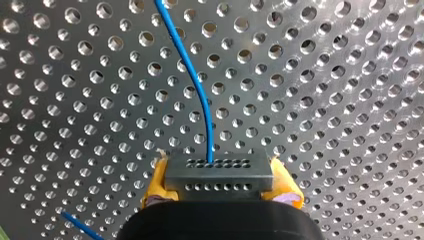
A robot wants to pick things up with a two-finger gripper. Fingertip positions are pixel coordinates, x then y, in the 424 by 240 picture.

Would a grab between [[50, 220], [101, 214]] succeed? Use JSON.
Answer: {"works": true}

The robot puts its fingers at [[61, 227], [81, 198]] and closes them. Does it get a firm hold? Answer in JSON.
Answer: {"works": true}

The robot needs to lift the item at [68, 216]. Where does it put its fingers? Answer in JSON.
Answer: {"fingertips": [[62, 221], [84, 206]]}

